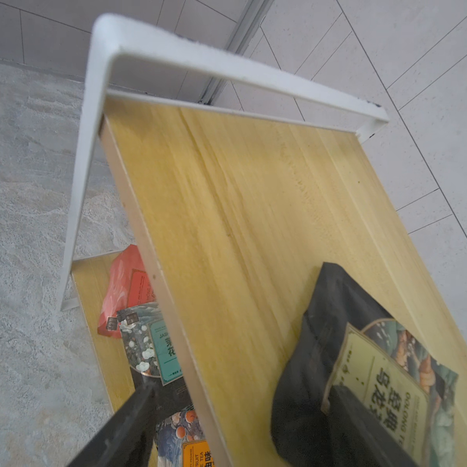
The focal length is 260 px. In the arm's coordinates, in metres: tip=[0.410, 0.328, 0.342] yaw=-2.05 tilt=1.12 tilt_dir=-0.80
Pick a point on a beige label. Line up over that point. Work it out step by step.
Beige label: pixel (367, 372)
Where the gripper would land: (242, 397)
Gap right in the image ≈ 0.041 m
Gap up in the image ≈ 0.009 m
Image right, in the arm's axes = (cos(yaw), sin(yaw)) = (cos(-2.05), sin(-2.05)) = (-0.461, -0.887)
Image up, in the arm's axes = (-sin(yaw), cos(yaw)) = (0.887, -0.461)
Move = gap right × image right + gap up × image up = 0.041 × (-0.461, -0.887) + 0.009 × (0.887, -0.461) = (-0.011, -0.041) m
Goal = tip + move = (0.410, 0.328) + (-0.011, -0.041) = (0.399, 0.287) m
Length of the move = √((-0.011)² + (-0.041)²) = 0.042 m
Lined up before the move (within 0.02 m)? 0.042 ≥ 0.02, so no
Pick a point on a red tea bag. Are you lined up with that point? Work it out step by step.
Red tea bag: pixel (129, 292)
Where the gripper would land: (242, 397)
Gap right in the image ≈ -0.023 m
Gap up in the image ≈ 0.085 m
Image right, in the arm's axes = (cos(yaw), sin(yaw)) = (cos(-2.05), sin(-2.05)) = (-0.461, -0.887)
Image up, in the arm's axes = (-sin(yaw), cos(yaw)) = (0.887, -0.461)
Move = gap right × image right + gap up × image up = -0.023 × (-0.461, -0.887) + 0.085 × (0.887, -0.461) = (0.086, -0.019) m
Goal = tip + move = (0.410, 0.328) + (0.086, -0.019) = (0.496, 0.309) m
Length of the move = √(0.086² + (-0.019)²) = 0.088 m
Lined up (within 0.02 m)? 0.088 ≥ 0.02, so no
